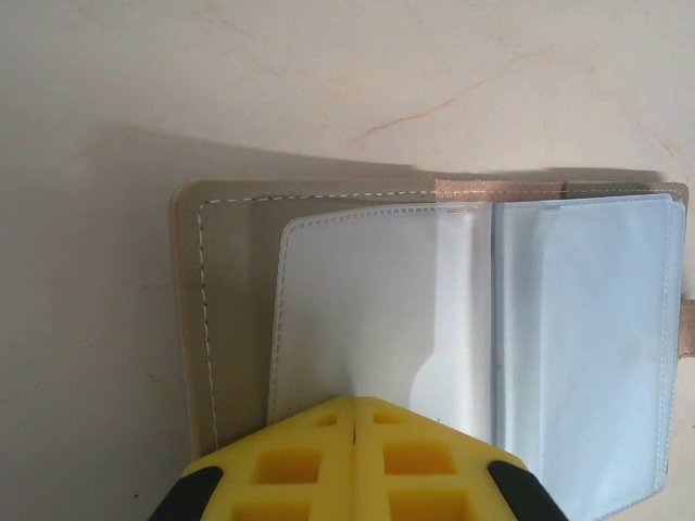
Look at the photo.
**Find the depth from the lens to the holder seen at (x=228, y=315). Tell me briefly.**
8.1 centimetres, roughly.

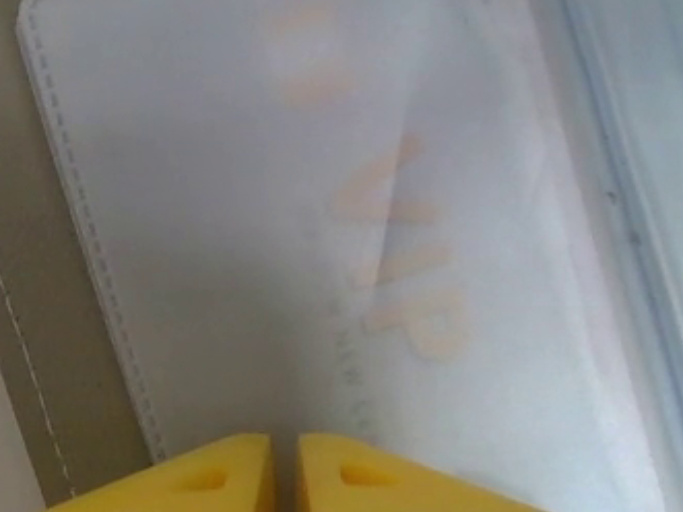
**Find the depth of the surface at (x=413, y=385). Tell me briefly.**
10.4 centimetres, roughly.

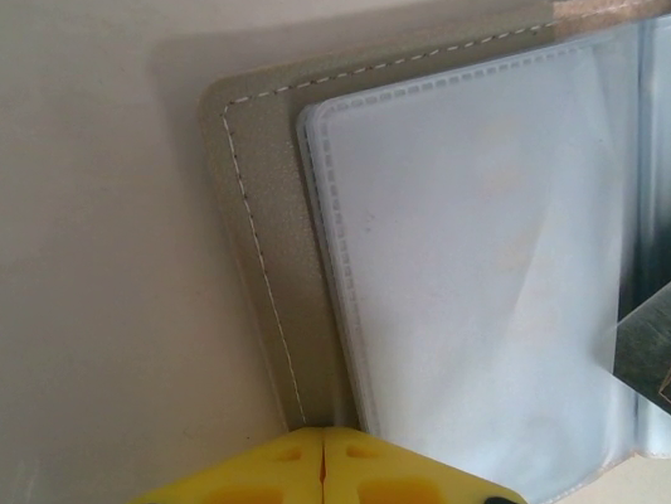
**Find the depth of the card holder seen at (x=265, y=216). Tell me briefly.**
7.5 centimetres, roughly.

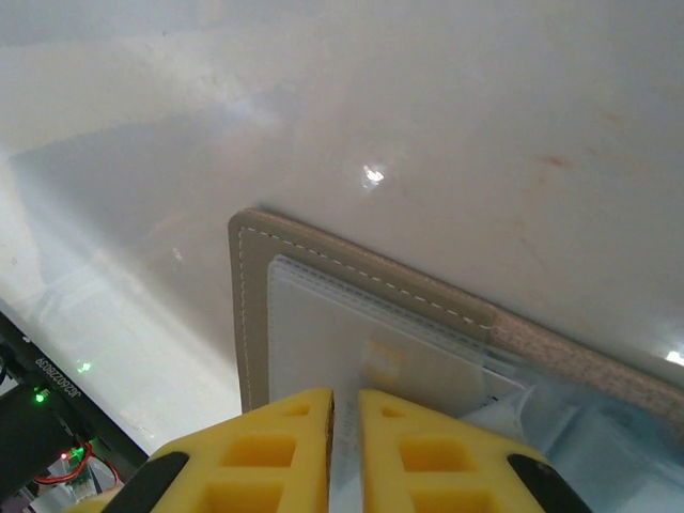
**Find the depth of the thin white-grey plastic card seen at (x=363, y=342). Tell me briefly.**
9.2 centimetres, roughly.

